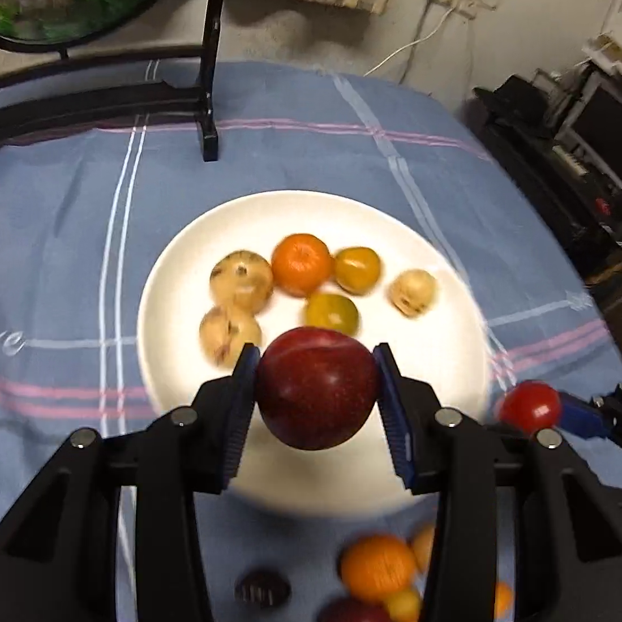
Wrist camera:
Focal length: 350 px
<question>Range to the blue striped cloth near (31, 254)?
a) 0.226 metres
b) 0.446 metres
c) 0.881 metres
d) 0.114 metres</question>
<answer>a)</answer>
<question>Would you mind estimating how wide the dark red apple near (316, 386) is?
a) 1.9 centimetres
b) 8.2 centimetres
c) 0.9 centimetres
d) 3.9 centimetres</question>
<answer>d)</answer>
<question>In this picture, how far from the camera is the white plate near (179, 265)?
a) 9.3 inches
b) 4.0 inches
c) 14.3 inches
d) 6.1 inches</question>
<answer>a)</answer>
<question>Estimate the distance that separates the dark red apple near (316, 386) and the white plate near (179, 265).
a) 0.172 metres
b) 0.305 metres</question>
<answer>a)</answer>
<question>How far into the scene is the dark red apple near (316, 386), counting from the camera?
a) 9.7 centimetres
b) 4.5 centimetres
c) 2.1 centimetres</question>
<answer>a)</answer>
